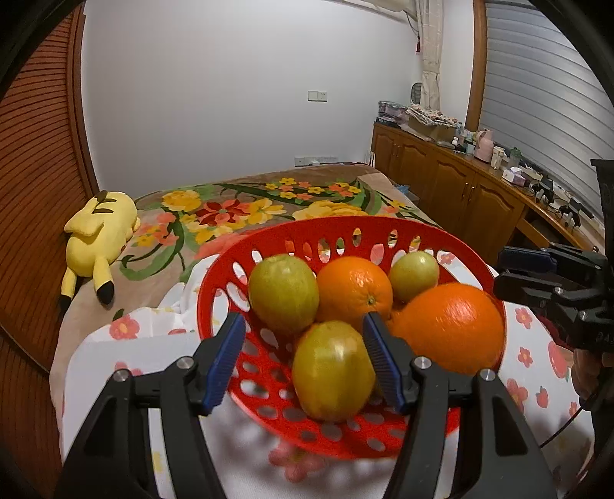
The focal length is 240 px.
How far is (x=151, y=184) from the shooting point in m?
1.641

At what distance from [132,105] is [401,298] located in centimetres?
206.5

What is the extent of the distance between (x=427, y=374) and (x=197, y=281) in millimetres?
535

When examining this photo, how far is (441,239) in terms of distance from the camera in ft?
0.737

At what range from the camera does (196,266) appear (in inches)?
21.95

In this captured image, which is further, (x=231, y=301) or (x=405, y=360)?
(x=231, y=301)

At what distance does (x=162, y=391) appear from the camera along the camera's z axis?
2.20 inches

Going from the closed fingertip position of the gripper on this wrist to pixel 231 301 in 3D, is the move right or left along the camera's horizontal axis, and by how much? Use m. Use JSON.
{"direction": "left", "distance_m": 0.057}

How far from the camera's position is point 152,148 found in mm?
1463

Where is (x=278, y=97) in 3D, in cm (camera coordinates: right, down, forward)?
(-20.5, -125.4, 157.6)

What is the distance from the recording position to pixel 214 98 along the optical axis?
141.0 centimetres

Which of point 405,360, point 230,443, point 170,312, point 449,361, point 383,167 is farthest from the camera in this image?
point 383,167

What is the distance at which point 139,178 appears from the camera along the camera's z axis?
5.127 ft

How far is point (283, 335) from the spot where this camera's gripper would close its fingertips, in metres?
0.091

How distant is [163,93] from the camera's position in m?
1.218

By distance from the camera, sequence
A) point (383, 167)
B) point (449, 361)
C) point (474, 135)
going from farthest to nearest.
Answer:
point (383, 167) > point (474, 135) > point (449, 361)

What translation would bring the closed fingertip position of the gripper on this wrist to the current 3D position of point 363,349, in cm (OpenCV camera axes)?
(3.8, 2.5, 0.8)

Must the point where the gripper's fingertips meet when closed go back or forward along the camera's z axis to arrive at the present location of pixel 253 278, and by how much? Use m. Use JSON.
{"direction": "forward", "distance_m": 0.049}

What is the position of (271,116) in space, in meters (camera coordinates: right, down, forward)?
(-0.264, -1.122, 1.662)

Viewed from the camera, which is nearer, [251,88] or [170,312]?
[170,312]

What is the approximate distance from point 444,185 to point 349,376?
1667 mm

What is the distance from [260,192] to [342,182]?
1.461ft

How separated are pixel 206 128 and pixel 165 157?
412 mm

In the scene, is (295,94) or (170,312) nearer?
(170,312)

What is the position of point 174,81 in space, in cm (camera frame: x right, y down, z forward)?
(-96.1, -128.5, 118.8)

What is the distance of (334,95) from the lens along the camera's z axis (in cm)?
168.2

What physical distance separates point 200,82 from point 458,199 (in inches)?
79.53
